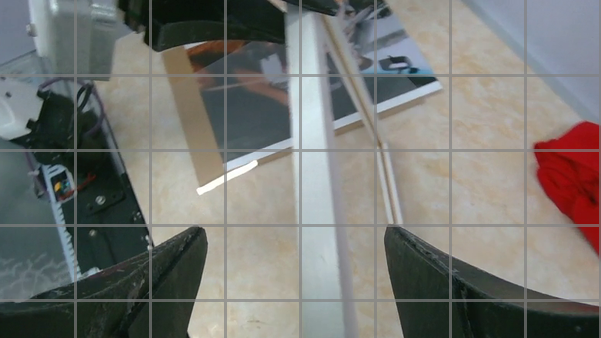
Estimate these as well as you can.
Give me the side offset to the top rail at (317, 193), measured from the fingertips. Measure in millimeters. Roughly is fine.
Roughly 11mm right for the top rail at (317, 193).
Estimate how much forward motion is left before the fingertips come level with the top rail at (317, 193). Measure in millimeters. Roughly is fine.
Approximately 31mm.
